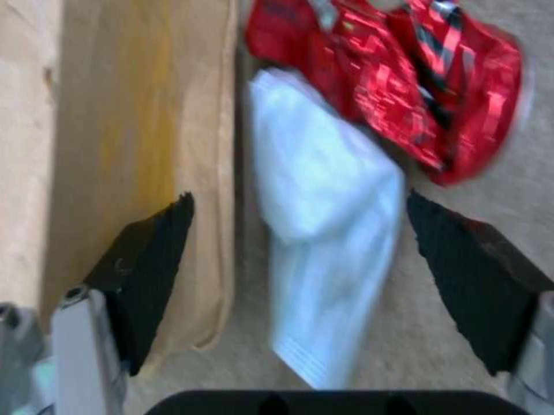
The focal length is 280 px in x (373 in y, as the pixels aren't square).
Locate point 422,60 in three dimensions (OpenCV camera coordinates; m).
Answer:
(0.063, -0.049, 0.123)

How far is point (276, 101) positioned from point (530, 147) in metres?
0.143

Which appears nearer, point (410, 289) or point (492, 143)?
point (492, 143)

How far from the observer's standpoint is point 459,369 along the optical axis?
0.146 meters

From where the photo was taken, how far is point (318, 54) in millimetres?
132

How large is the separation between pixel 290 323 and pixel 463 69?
0.108 m

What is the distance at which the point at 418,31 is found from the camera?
4.79 inches

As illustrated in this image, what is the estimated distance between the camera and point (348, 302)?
0.121 metres

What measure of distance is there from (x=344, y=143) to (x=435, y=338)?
95 mm

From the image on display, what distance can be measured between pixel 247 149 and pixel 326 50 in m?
0.058

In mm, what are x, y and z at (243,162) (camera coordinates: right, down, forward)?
(-19, -20, 160)

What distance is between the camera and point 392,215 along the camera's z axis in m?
0.130

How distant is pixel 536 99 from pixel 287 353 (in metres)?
0.173

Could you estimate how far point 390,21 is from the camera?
0.127m

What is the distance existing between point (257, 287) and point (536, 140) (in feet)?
0.543

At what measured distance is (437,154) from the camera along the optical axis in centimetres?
12.3

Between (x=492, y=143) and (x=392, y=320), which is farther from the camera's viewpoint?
(x=392, y=320)

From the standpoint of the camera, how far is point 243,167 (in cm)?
16.0

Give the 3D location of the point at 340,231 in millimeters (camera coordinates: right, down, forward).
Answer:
(26, 7, 119)

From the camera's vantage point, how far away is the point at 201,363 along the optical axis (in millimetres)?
154

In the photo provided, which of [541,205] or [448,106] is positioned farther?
[541,205]
